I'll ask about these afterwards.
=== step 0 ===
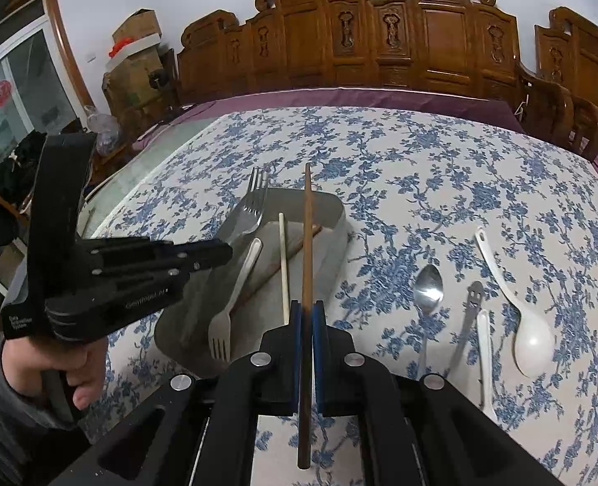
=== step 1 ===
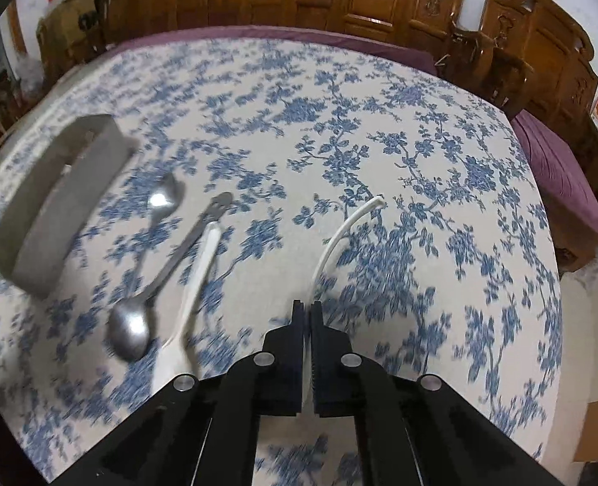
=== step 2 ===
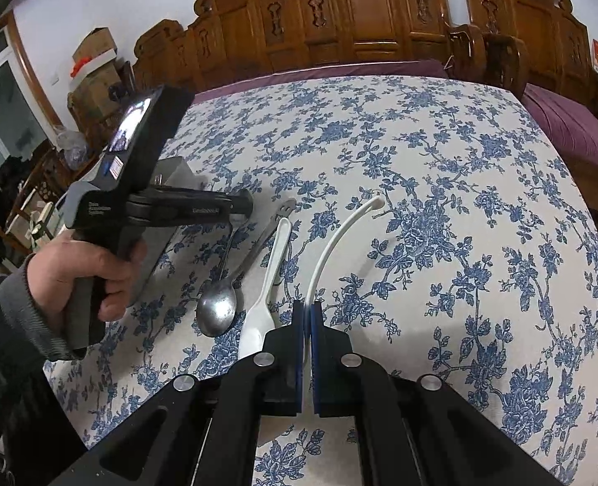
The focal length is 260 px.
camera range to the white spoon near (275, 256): 23.1cm
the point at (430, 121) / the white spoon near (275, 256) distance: 30.4cm
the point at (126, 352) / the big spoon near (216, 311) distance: 12.6cm
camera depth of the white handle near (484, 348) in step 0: 16.5cm
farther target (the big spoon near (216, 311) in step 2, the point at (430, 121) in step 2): the point at (430, 121) in step 2
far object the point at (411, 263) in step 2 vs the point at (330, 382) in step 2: the point at (411, 263) in step 2
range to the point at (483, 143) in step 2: 26.1cm
